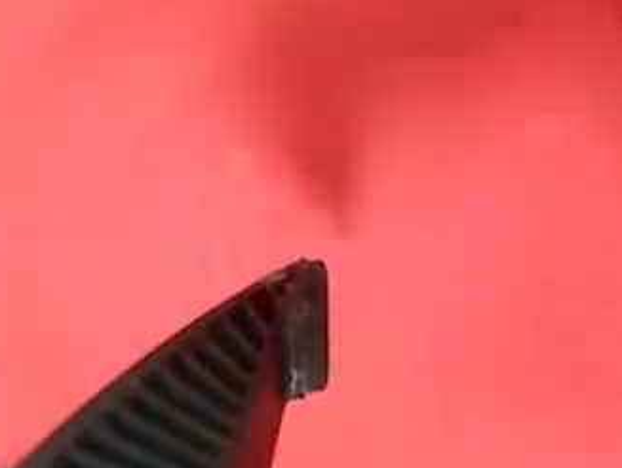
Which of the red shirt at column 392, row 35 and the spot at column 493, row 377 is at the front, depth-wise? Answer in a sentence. For the red shirt at column 392, row 35 versus the spot at column 493, row 377, closer to the camera is the red shirt at column 392, row 35.
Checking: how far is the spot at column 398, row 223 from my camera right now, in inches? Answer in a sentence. The distance from the camera to the spot at column 398, row 223 is 6 inches.
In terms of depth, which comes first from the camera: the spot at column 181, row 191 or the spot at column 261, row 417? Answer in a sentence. Between the spot at column 181, row 191 and the spot at column 261, row 417, the lens is nearest to the spot at column 261, row 417.
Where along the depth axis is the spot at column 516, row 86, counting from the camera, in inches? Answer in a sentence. The spot at column 516, row 86 appears at a camera distance of 6 inches.
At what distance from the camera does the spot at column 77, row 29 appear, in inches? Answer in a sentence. The depth of the spot at column 77, row 29 is 6 inches.
